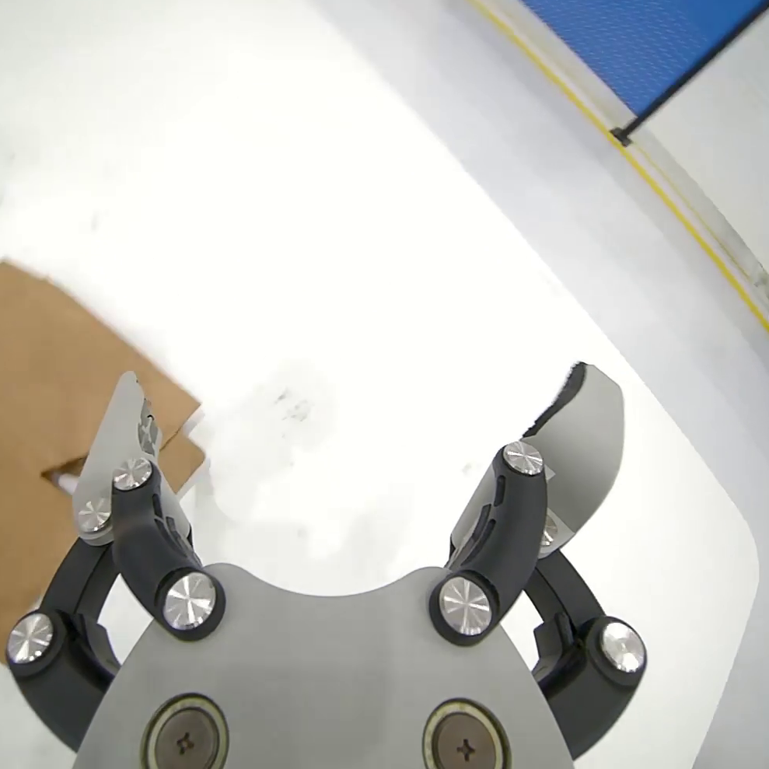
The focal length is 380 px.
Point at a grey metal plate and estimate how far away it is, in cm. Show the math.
Position in the image: (314, 682)
Edge pixels: (122, 666), (526, 666)
Apparent size = 526 - 122 = 404 px
Actual size ~ 6.0 cm
Distance = focal length * actual size / apparent size = 380 * 6.0 / 404 = 5.6 cm
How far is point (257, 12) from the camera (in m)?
0.395
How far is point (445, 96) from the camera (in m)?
1.622
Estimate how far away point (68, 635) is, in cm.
7.0
